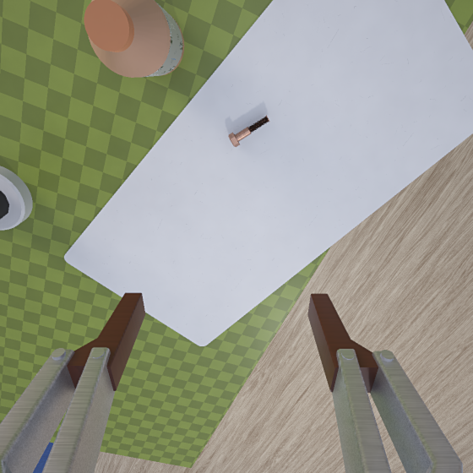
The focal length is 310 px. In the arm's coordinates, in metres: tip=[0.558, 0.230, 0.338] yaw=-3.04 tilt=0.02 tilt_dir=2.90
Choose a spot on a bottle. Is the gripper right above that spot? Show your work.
Bottle: at (134, 37)
Spot straight below the gripper: (228, 159)
Offset right in the image ≈ -0.069 m
Offset up in the image ≈ 0.127 m
Image right, in the arm's axes = (cos(yaw), sin(yaw)) = (cos(-3.04), sin(-3.04)) = (-0.995, -0.101)
Image up, in the arm's axes = (-sin(yaw), cos(yaw)) = (0.101, -0.995)
Move = offset right × image right + offset up × image up = -0.069 × (-0.995, -0.101) + 0.127 × (0.101, -0.995) = (0.081, -0.119) m
Target = tip + move = (0.558, 0.230) + (0.081, -0.119) = (0.639, 0.111) m
Length of the move = √(0.081² + (-0.119)²) = 0.144 m
Lined up (within 0.02 m)? 0.144 ≥ 0.02, so no
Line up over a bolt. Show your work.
Bolt: at (247, 131)
Spot straight below the gripper: (228, 159)
Offset right in the image ≈ 0.023 m
Offset up in the image ≈ 0.039 m
Image right, in the arm's axes = (cos(yaw), sin(yaw)) = (cos(-3.04), sin(-3.04)) = (-0.995, -0.101)
Image up, in the arm's axes = (-sin(yaw), cos(yaw)) = (0.101, -0.995)
Move = offset right × image right + offset up × image up = 0.023 × (-0.995, -0.101) + 0.039 × (0.101, -0.995) = (-0.019, -0.041) m
Target = tip + move = (0.558, 0.230) + (-0.019, -0.041) = (0.539, 0.189) m
Length of the move = √((-0.019)² + (-0.041)²) = 0.045 m
Lined up to begin with (within 0.02 m)? 0.045 ≥ 0.02, so no
